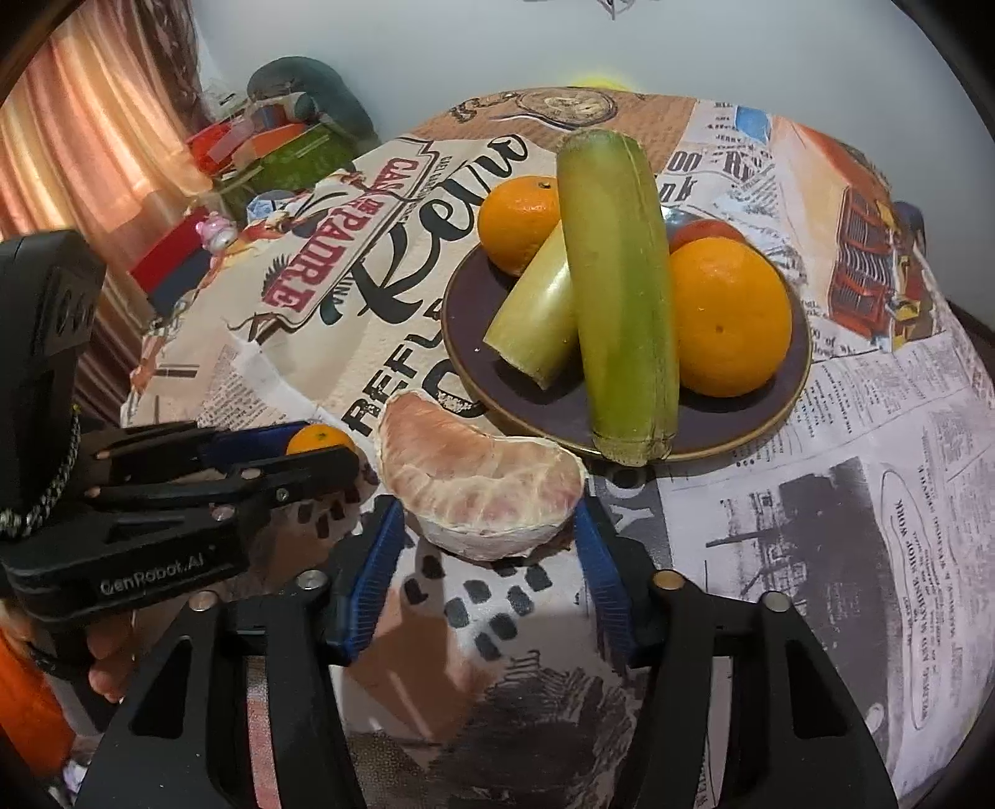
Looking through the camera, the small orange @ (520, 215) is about 175mm away.
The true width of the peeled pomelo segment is 43mm.
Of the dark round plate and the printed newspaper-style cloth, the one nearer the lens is the printed newspaper-style cloth.
